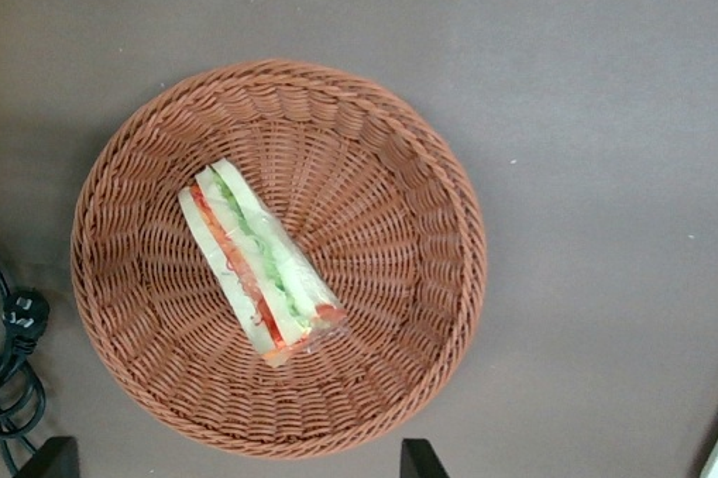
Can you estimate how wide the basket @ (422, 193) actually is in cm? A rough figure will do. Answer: I'd estimate 29 cm.
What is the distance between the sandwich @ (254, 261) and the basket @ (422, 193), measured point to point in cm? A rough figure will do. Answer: Somewhere around 13 cm.
